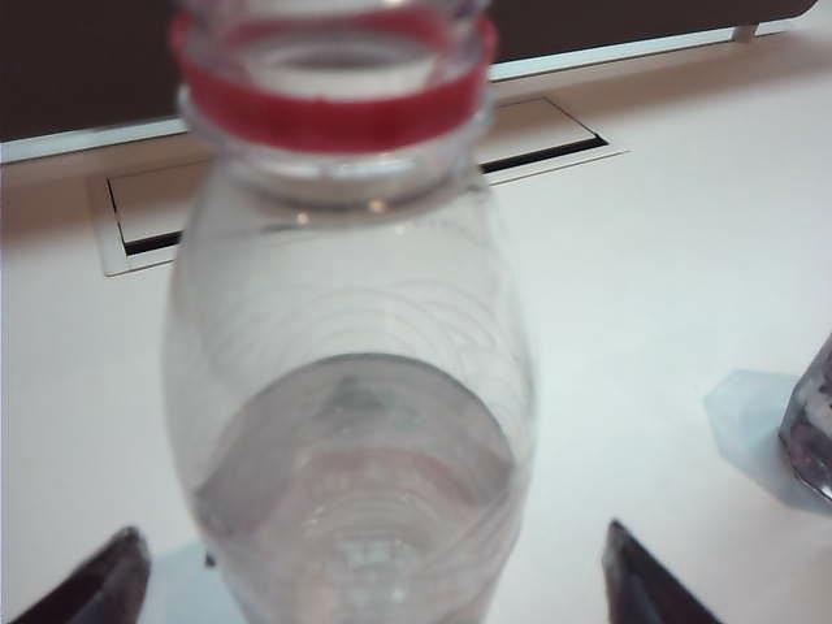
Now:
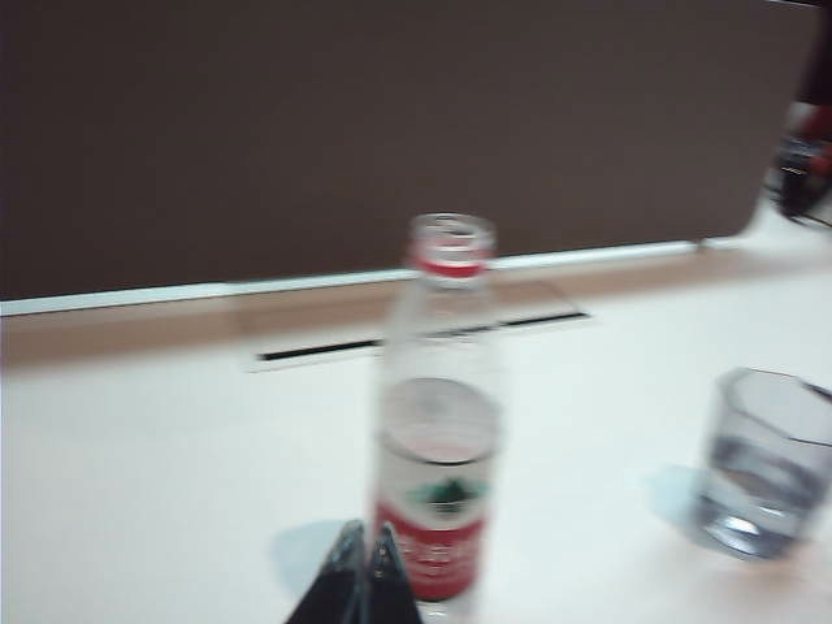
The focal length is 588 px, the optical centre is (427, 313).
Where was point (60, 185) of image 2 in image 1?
out of view
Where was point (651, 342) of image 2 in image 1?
[692, 176]
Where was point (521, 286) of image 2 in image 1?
[511, 105]
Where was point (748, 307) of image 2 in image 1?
[811, 114]
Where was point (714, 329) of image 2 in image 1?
[773, 150]
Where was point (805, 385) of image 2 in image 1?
out of view
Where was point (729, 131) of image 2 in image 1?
out of view
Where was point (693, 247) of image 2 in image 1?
[733, 33]
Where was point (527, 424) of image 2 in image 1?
[527, 322]
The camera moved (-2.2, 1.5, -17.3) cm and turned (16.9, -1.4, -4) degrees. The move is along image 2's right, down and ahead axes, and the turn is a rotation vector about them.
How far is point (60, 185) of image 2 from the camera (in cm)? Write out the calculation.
Same point in image 1: out of view, so can't triangulate
Estimated depth ~ 52.5 cm
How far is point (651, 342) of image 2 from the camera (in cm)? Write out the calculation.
Same point in image 1: (692, 176)
Lens distortion: small
Without the rotation = (692, 176) rotated by (-16.9, 1.4, 4) degrees = (707, 370)
Disparity in x = 707 - 651 = 56 px
Pixels from centre = 707 - 427 = 280 px
Depth = (focal length * move right - pixels from centre * move ahead) / disparity = (588 * (-2.2) - 280 * (-17.3)) / 56 = (-1293.6 - (-4844)) / 56 = 3550.4 / 56 = 63.4 cm
